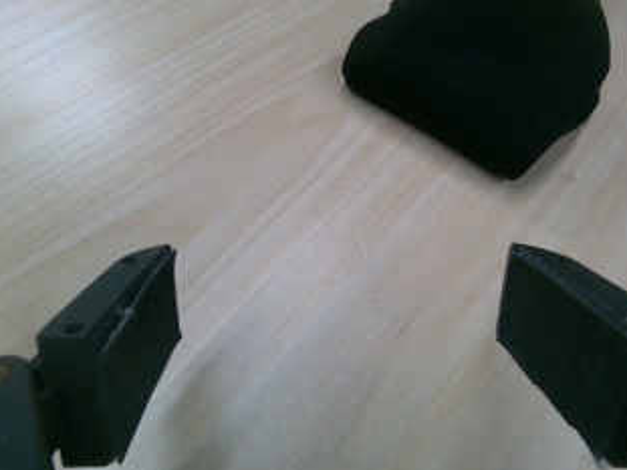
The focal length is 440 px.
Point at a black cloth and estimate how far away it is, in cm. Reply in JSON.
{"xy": [484, 69], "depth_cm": 17.2}
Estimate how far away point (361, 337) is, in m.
0.134
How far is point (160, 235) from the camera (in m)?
0.148
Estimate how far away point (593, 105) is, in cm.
18.4
